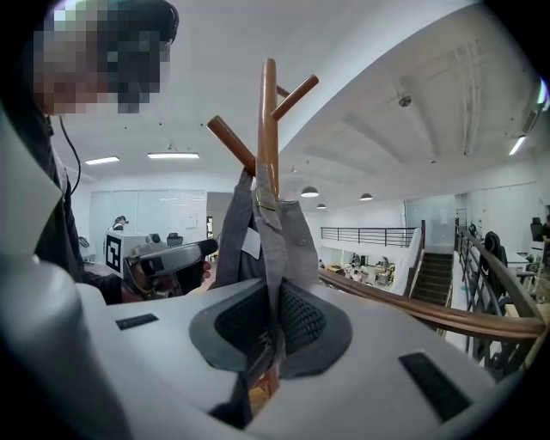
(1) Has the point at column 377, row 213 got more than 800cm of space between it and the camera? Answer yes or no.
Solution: no
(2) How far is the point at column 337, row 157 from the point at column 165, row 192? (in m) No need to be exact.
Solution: ~5.17m
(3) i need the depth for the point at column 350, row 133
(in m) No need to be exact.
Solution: ~2.53m
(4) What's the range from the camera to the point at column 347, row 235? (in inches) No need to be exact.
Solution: ~239in
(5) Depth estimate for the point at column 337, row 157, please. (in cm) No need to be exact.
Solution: ~368cm
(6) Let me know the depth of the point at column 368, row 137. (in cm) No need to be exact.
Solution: ~258cm
